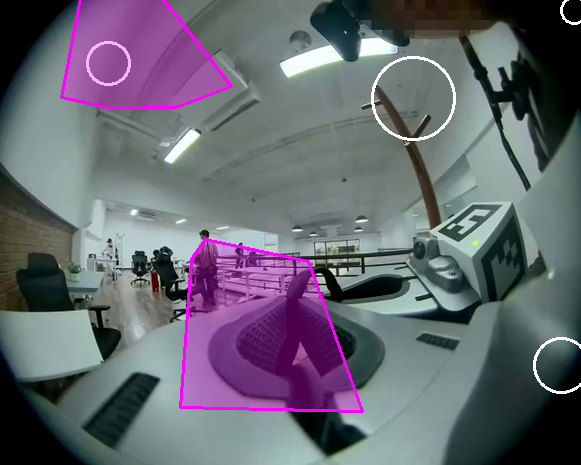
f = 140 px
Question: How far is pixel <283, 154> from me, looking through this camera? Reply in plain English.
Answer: About 314 cm from the camera.

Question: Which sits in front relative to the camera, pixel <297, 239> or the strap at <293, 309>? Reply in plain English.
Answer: Closer: the strap at <293, 309>

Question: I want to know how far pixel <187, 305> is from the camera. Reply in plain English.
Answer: Maybe 179 cm.

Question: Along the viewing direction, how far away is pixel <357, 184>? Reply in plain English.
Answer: I'd estimate 457 cm.

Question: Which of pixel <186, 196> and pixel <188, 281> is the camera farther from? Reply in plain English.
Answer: The farther one is pixel <186, 196>.

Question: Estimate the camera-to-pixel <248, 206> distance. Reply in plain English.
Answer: That's 491 cm.

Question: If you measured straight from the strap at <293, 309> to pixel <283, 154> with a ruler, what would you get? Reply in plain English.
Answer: About 360 cm, straight-line.

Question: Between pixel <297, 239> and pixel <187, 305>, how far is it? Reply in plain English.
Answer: 421 cm or so.

